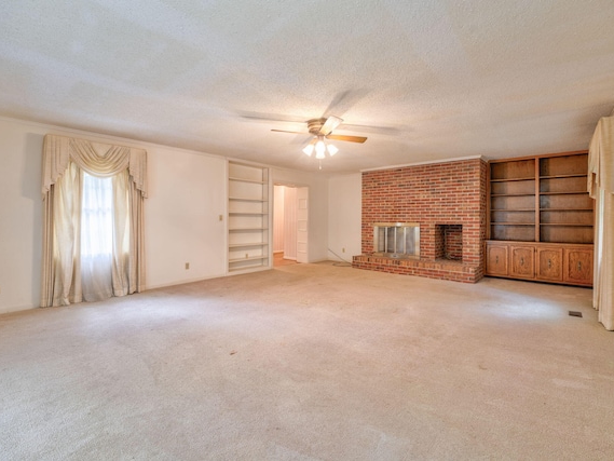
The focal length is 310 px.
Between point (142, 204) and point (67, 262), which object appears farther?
point (142, 204)

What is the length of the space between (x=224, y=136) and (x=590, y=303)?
537cm

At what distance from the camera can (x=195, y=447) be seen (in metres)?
1.55

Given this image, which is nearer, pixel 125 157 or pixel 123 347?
pixel 123 347

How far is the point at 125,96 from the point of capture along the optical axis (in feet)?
9.92

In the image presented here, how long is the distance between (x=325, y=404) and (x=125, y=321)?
103 inches

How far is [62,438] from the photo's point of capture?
1628mm

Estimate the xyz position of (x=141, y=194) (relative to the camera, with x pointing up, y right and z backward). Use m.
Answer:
(0.54, -2.50, -4.81)

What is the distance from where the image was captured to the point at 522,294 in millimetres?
4556

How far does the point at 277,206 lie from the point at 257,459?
8.19 m

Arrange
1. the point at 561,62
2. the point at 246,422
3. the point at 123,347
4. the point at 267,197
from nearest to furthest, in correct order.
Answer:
the point at 246,422 < the point at 561,62 < the point at 123,347 < the point at 267,197

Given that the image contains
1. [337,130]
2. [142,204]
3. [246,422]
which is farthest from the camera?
[142,204]

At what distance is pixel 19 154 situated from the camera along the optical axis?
3.85 meters

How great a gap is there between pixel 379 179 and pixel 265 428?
19.9ft

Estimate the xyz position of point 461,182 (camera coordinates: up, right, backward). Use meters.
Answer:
(0.89, 2.90, -5.80)

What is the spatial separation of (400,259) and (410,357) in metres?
3.96

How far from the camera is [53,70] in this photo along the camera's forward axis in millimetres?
2516

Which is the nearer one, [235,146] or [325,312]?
[325,312]

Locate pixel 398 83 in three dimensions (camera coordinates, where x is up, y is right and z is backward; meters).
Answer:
(1.24, 0.78, -2.63)

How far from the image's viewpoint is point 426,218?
6280mm

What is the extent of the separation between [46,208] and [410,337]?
4528mm

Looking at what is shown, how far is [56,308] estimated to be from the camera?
156 inches

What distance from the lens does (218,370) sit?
2.33m
